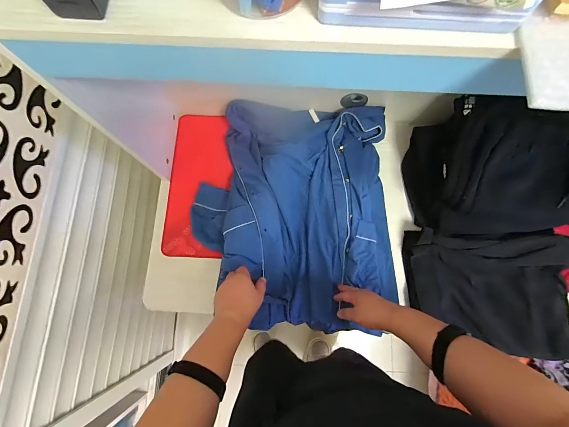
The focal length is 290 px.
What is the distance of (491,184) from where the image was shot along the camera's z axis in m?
0.63

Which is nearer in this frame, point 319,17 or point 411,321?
point 319,17

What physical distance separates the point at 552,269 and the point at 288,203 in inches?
24.40

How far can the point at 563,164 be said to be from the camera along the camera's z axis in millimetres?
590

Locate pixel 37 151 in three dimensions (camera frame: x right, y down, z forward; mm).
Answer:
(-483, -122, 558)

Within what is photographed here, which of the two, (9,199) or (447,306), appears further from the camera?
(447,306)

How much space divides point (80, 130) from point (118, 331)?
587mm

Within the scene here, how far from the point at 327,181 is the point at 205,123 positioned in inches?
14.92

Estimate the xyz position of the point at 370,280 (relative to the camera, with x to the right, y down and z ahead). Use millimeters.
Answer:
(209, 163, 690)

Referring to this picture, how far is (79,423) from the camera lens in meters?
0.73

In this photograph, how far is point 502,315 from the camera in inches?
26.49

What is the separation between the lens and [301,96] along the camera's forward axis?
0.74 metres

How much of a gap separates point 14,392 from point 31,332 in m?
0.11

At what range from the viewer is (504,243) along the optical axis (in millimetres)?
665

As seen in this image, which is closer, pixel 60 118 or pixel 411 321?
pixel 411 321

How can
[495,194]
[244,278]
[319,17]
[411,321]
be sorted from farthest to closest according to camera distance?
[495,194], [244,278], [411,321], [319,17]

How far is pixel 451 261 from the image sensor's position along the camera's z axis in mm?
681

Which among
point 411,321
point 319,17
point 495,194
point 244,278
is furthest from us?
point 495,194

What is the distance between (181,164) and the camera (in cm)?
77.0

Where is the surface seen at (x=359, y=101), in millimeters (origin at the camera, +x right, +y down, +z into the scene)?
(187, -278, 709)

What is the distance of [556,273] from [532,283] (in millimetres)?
51

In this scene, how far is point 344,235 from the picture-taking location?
0.70 meters

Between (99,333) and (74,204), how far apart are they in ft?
1.21
